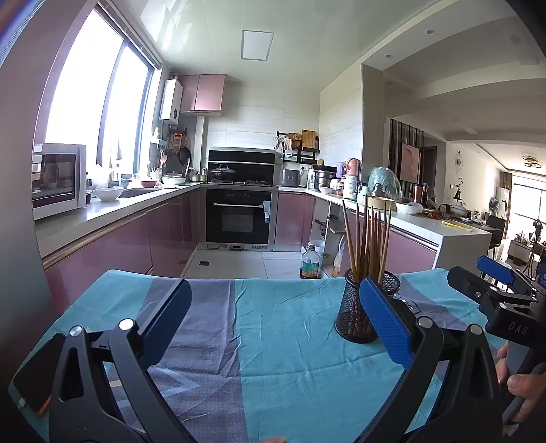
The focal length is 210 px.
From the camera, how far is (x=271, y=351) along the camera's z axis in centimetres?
25.9

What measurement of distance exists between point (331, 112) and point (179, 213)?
218.3cm

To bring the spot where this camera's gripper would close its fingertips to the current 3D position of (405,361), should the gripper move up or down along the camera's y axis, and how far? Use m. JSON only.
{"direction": "down", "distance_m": 0.024}

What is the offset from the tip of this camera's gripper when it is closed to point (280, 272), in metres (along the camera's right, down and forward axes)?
(0.052, 0.492, 1.940)

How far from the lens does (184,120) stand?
2463 millimetres

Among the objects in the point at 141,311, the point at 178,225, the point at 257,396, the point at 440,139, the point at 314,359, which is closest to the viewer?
the point at 257,396

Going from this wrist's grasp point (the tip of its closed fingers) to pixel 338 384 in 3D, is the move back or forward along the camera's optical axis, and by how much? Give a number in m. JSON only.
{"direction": "forward", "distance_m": 0.067}

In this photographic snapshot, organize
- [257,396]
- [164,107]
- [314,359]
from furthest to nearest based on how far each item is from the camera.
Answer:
[164,107], [314,359], [257,396]

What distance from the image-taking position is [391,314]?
0.256ft

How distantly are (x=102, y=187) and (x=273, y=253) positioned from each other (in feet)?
6.452

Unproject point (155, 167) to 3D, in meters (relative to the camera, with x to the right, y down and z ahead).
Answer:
(-1.356, -0.596, 2.050)

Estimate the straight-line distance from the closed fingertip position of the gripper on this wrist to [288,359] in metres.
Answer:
0.198

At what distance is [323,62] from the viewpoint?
5.954 feet

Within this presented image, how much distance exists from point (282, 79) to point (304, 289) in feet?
9.334

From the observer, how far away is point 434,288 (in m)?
0.423

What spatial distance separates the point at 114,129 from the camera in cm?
132.2

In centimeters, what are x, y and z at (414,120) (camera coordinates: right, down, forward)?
(259.7, -185.9, 296.7)

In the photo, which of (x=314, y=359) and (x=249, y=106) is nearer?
(x=314, y=359)

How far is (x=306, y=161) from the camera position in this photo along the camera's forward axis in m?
2.935

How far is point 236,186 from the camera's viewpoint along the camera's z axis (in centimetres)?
235.8

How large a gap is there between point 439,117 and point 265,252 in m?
3.673

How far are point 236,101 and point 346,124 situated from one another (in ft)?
5.091

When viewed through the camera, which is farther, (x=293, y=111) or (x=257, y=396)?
(x=293, y=111)

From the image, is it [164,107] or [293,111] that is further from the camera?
[293,111]

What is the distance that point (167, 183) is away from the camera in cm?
188.9

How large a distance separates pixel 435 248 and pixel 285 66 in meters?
2.439

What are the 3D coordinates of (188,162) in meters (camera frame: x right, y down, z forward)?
(-1.072, -0.709, 2.389)
